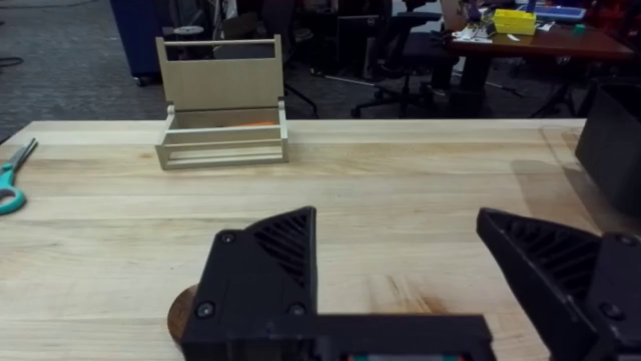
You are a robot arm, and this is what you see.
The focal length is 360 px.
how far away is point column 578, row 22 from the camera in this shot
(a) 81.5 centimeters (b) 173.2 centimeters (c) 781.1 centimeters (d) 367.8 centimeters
(b)
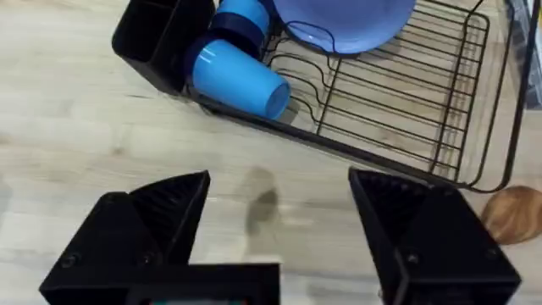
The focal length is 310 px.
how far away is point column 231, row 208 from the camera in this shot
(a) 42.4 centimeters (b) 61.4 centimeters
(a)
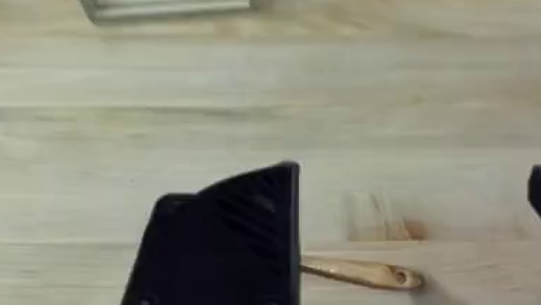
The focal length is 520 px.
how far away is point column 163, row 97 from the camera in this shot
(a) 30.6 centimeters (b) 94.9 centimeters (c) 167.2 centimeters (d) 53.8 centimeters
(d)
